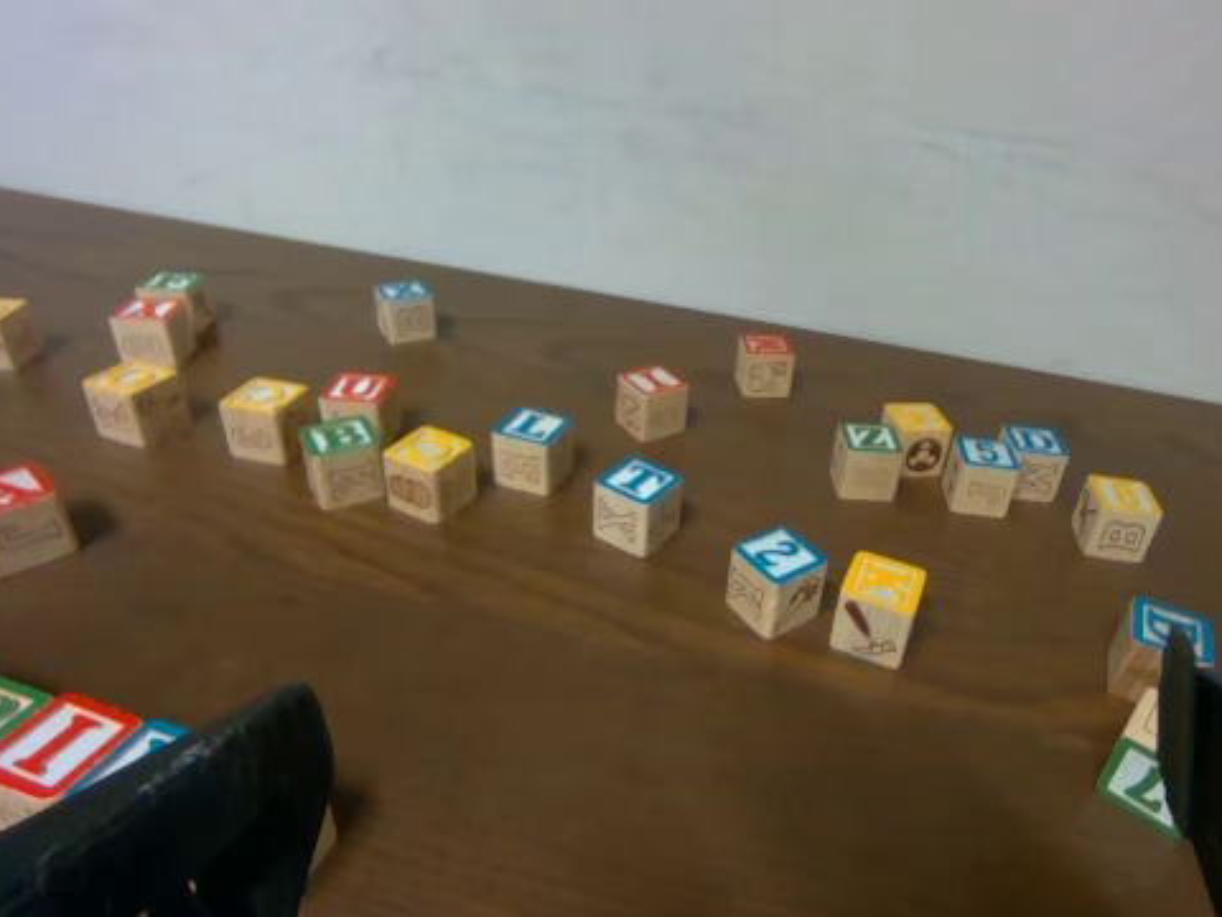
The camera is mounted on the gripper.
To centre the block seen at column 8, row 508 in view, should the wrist camera pan left or right?
Answer:
left
Would it be wrong to say the block seen at column 8, row 508 is in the right half of the picture?
Answer:
yes
